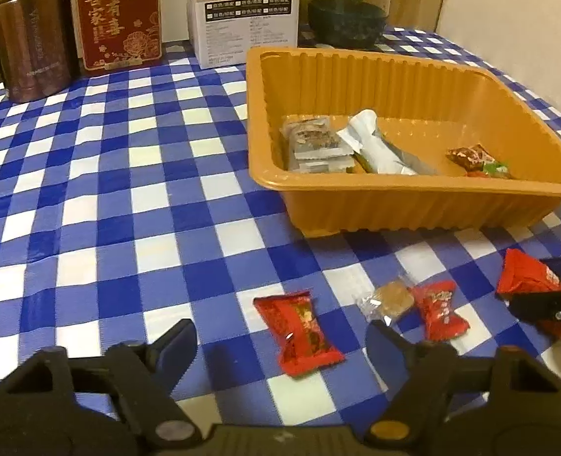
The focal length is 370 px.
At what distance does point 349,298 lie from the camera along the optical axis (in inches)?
8.41

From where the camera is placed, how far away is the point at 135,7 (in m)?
0.366

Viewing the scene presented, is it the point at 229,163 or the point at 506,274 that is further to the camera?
the point at 229,163

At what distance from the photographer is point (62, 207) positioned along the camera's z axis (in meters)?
0.246

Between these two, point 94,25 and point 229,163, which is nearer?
point 229,163

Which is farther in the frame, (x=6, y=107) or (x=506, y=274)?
(x=6, y=107)

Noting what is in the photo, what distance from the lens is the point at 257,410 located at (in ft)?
0.533

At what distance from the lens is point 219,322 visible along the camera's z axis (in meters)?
0.195

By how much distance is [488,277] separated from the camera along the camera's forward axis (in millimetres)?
227

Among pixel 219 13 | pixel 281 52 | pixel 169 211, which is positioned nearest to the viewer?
pixel 169 211

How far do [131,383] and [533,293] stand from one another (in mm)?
226

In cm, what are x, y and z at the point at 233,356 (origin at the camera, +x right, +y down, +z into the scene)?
(-2.5, 6.7, 18.2)

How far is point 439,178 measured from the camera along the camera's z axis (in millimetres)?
194

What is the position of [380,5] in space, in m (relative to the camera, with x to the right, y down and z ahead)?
(0.147, -0.331, 0.458)

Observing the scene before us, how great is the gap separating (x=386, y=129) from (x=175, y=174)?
20.8cm

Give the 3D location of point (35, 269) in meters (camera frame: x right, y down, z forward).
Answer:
(-0.164, 0.027, 0.204)

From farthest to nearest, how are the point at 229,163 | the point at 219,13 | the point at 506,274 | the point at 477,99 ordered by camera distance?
the point at 219,13 > the point at 477,99 > the point at 229,163 > the point at 506,274

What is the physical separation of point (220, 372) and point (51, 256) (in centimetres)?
14.0

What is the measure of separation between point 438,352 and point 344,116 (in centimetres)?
30.6

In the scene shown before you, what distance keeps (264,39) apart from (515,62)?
1.502 feet

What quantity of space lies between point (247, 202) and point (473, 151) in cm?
21.6

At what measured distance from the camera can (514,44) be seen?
50.2 cm

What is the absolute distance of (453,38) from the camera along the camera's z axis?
0.634 metres
